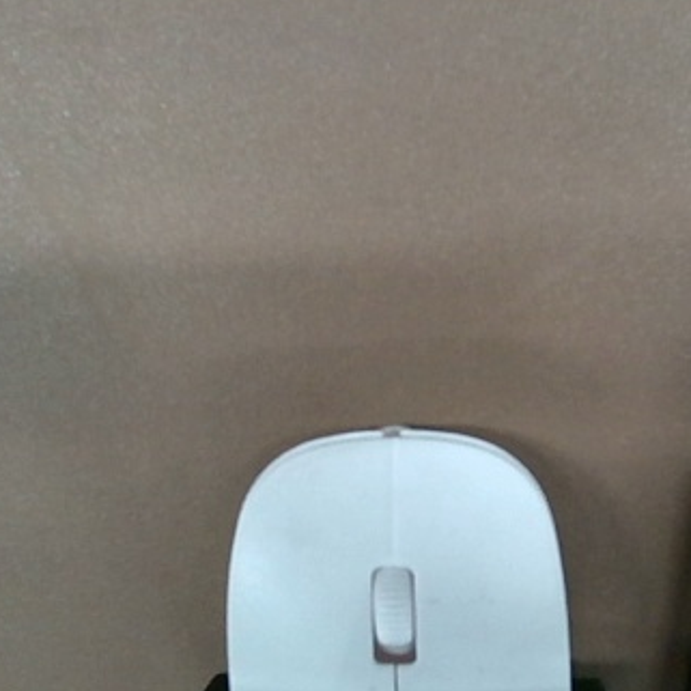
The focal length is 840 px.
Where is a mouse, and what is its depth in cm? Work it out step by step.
Pixel: (401, 644)
Opposite edges: (231, 683), (569, 683)
Size in pixels = 569 - 231 = 338 px
Actual size ≈ 5.5 cm
Depth = focal length · actual size / size in pixels = 840 · 5.5 / 338 = 13.7 cm
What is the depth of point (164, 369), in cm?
14.1
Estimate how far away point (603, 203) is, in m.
0.133
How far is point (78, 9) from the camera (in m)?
0.128
